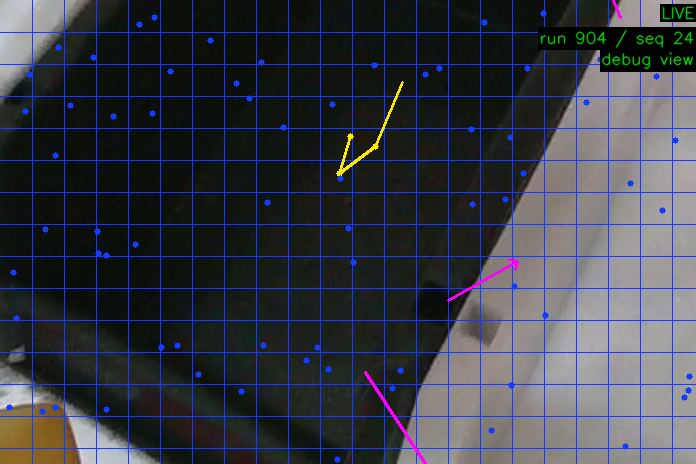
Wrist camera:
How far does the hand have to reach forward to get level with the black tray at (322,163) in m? 0.158 m.
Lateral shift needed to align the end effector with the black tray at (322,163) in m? 0.027 m to the left.
